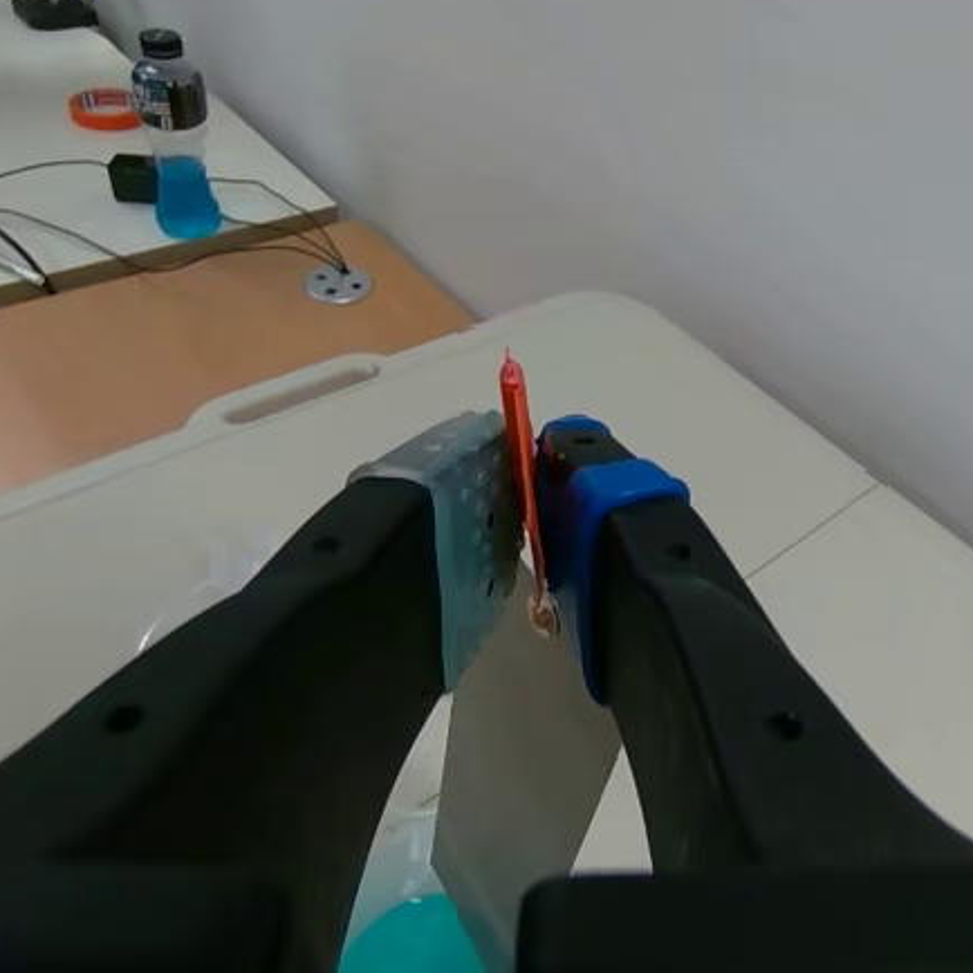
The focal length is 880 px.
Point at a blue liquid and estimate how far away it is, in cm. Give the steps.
Location: (189, 211)
Edge pixels: (188, 158), (188, 238)
Span in pixels = 238 - 158 = 80 px
Actual span ≈ 9.1 cm
Depth = focal length · actual span / span in pixels = 880 · 9.1 / 80 = 100.1 cm
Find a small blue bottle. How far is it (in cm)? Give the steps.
Location: (169, 93)
Edge pixels: (157, 30), (196, 235)
Span in pixels = √((196 - 157)² + (235 - 30)²) = 209 px
Actual span ≈ 22.3 cm
Depth = focal length · actual span / span in pixels = 880 · 22.3 / 209 = 93.9 cm
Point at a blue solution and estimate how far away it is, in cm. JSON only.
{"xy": [418, 938], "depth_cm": 31.8}
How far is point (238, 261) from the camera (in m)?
1.017
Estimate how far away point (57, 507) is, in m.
0.461
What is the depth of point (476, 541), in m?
0.117
